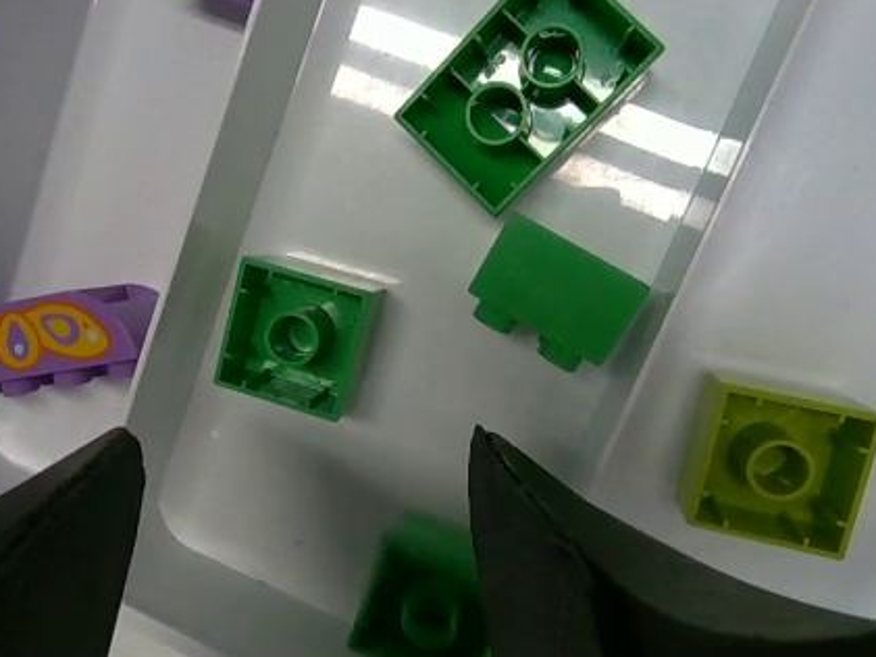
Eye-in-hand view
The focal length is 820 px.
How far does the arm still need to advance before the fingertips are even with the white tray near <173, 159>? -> 9.9 centimeters from the fingertips.
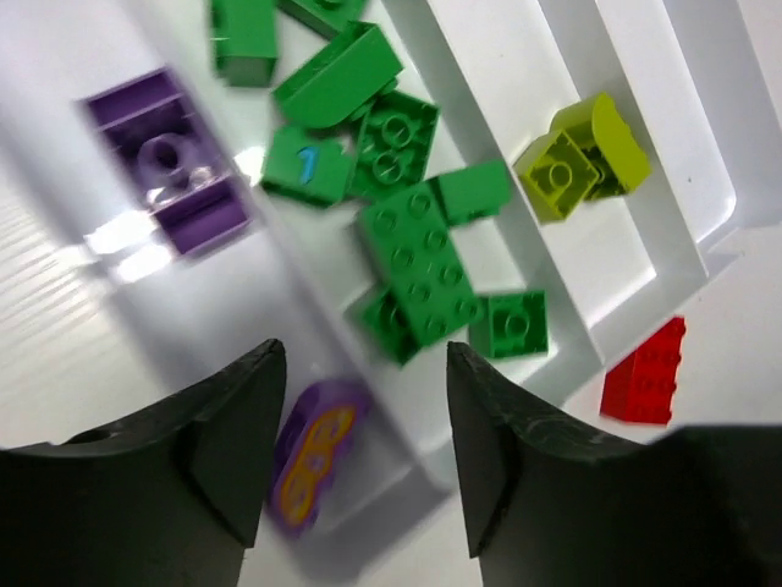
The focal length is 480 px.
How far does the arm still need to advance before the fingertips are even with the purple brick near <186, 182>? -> 5.3 centimeters from the fingertips.
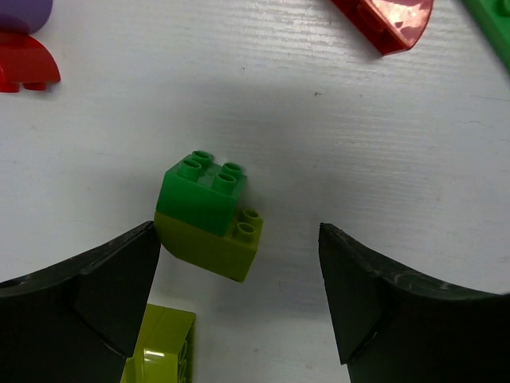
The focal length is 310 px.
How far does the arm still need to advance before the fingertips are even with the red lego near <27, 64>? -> 4.6 centimeters from the fingertips.
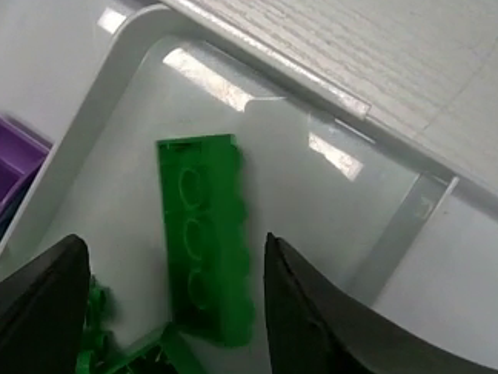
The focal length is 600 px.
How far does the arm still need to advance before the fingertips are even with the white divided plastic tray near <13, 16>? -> 9.6 centimeters from the fingertips.
